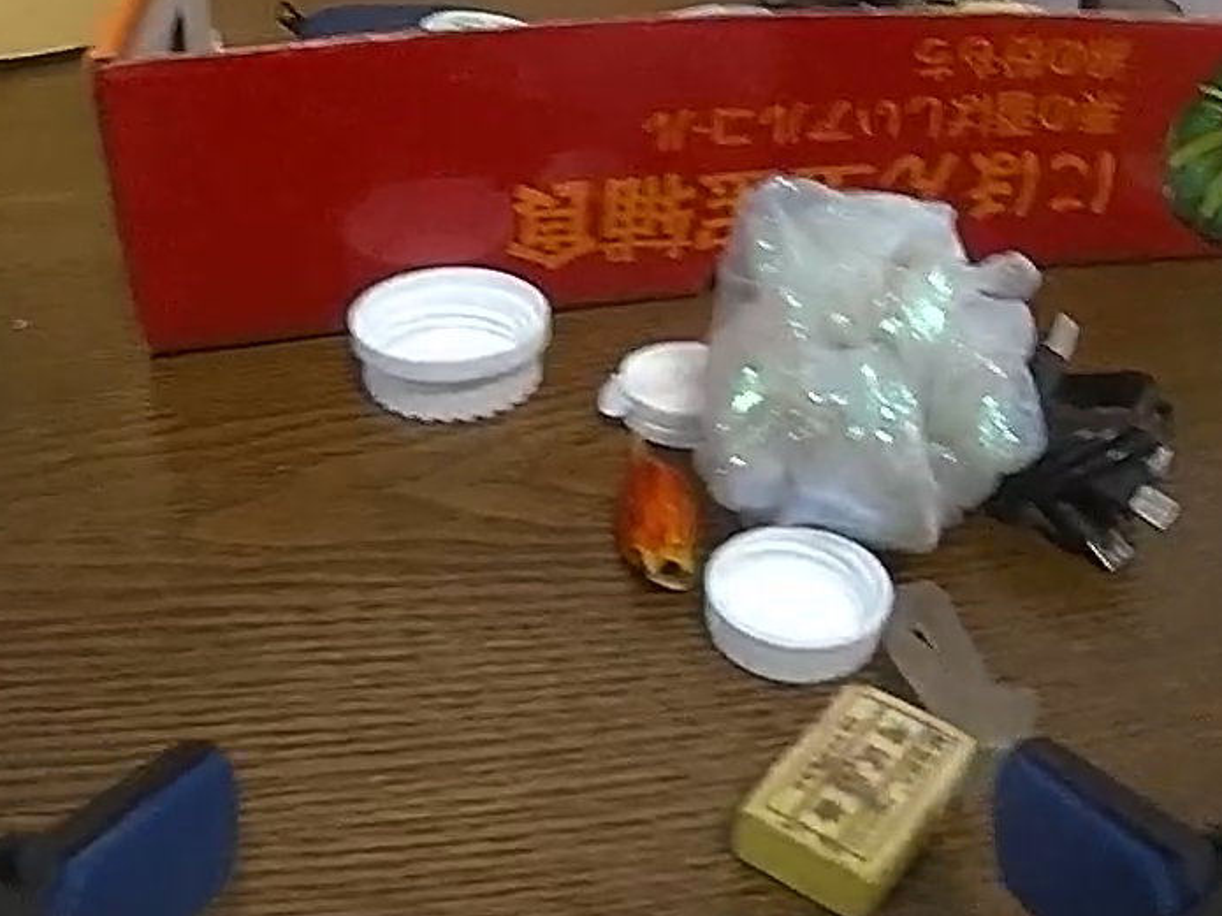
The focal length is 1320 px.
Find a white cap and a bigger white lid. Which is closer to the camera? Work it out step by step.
White cap: at (795, 605), depth ≈ 20.6 cm
Bigger white lid: at (447, 345), depth ≈ 26.1 cm
Compare the depths: 20.6 < 26.1
Answer: white cap
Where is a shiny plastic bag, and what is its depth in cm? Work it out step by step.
Location: (865, 385)
Edge pixels: (849, 537), (911, 200)
Apparent span = √((911 - 849)² + (537 - 200)²) = 343 px
True span ≈ 5.7 cm
Distance from the camera = focal length × true span / apparent span = 1320 × 5.7 / 343 = 21.9 cm
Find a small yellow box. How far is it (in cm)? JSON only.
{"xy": [857, 799], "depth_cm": 17.0}
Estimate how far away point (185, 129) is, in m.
0.258
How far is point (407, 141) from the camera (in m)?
0.270
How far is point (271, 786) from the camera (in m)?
0.185
